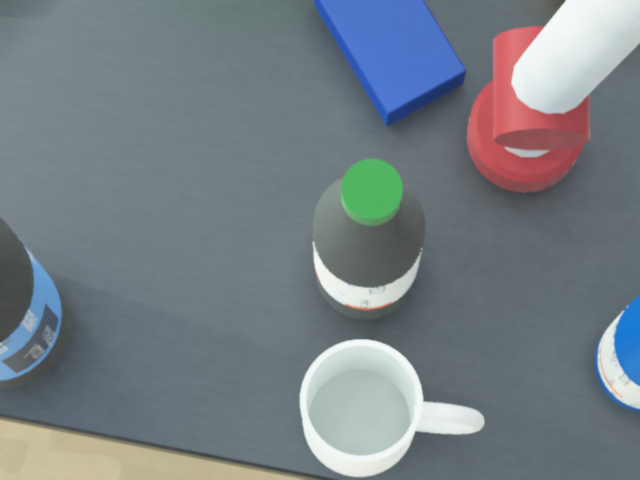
> How far is pixel (x=457, y=415) from me, looking through this camera?
114.1 cm
> Depth-wise, which is further back, pixel (x=401, y=68) or the bottle at (x=367, y=240)?
Pixel (x=401, y=68)
> What depth does the camera see the mug at (x=370, y=408) at?
123.1 cm
> Pixel (x=507, y=126) — depth?
113.2 cm
> please estimate depth for pixel (x=534, y=120)
112.3 cm
> How far away does pixel (x=565, y=69) sit from the point where this was shot?
104.8 cm
> what is distance between pixel (x=121, y=285) and the bottle at (x=367, y=240)
23.0 cm
> How far is it from the mug at (x=370, y=408) over to pixel (x=457, y=415)?
10.0 cm
